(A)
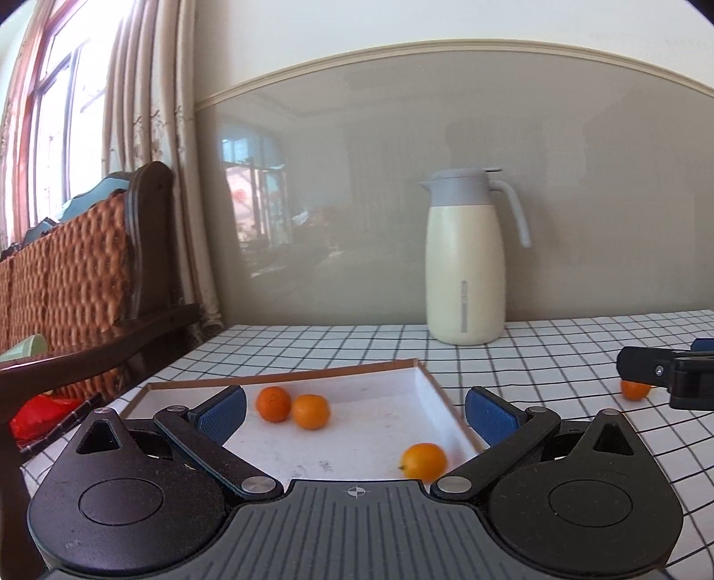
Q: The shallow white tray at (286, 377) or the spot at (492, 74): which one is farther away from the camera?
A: spot at (492, 74)
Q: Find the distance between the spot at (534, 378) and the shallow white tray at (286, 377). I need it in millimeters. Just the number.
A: 305
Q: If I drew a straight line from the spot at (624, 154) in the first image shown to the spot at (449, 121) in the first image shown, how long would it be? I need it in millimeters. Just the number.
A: 378
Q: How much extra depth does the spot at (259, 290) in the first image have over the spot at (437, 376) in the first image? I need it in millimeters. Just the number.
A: 305
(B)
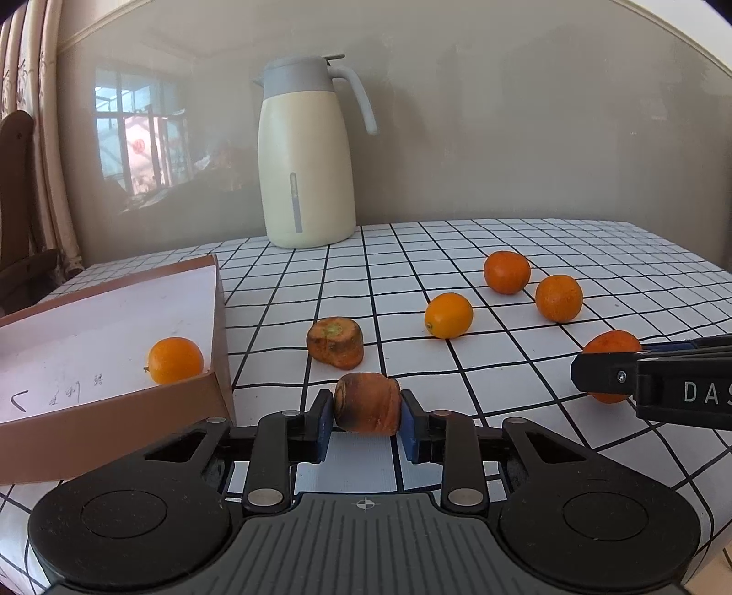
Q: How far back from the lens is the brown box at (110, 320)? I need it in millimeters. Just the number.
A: 278
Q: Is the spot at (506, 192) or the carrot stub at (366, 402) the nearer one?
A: carrot stub at (366, 402)
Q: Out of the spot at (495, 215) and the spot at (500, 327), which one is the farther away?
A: spot at (495, 215)
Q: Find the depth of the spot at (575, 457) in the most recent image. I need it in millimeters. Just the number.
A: 69
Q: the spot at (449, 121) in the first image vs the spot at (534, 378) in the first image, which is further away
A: spot at (449, 121) in the first image
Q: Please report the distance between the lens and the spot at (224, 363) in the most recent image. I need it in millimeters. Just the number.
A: 184
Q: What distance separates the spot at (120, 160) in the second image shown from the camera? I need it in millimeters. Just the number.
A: 491
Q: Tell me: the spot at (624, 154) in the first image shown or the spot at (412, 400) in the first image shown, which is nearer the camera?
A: spot at (412, 400) in the first image shown
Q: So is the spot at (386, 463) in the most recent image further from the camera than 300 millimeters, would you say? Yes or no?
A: No
